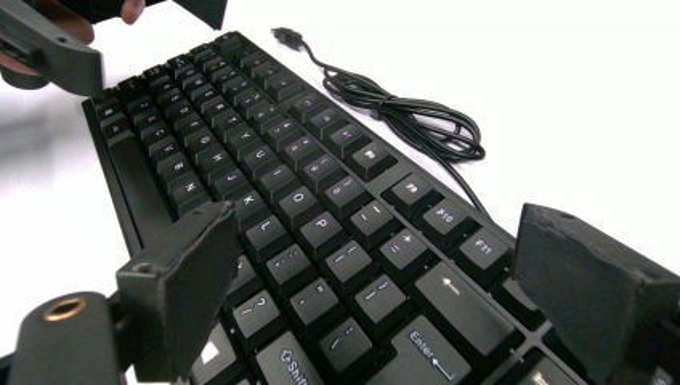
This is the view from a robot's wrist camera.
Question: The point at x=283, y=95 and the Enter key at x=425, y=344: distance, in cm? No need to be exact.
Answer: The point at x=283, y=95 and the Enter key at x=425, y=344 sit about 16 cm from each other.

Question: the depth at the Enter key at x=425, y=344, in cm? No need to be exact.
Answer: The range from the camera to the Enter key at x=425, y=344 is 11 cm.

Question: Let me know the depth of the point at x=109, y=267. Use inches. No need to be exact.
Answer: The point at x=109, y=267 appears at a camera distance of 7 in.

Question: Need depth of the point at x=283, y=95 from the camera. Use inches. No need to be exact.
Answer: The distance between the lens and the point at x=283, y=95 is 8 in.

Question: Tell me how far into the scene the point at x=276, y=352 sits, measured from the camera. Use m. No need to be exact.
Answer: Looking through the camera, the point at x=276, y=352 is about 0.12 m away.

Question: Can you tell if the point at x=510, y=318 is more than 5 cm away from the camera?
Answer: yep

